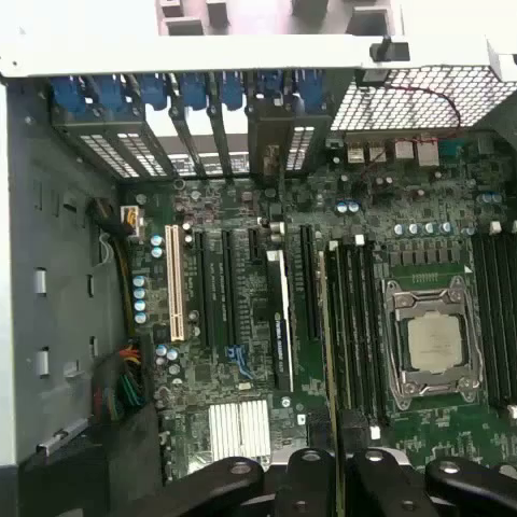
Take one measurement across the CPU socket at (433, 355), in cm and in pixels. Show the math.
Real size ≈ 8.2 cm
Edge pixels: (426, 291), (438, 393)
Apparent size = sqrt((438 - 426)^2 + (393 - 291)^2) = 103 px
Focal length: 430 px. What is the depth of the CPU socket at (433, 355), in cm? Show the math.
Distance from the camera = focal length * real size / apparent size = 430 * 8.2 / 103 = 34.2 cm
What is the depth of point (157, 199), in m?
0.330
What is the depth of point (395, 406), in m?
0.337
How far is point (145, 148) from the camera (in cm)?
26.2
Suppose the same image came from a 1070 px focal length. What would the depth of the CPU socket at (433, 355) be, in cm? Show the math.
Distance from the camera = focal length * real size / apparent size = 1070 * 8.2 / 103 = 85.2 cm
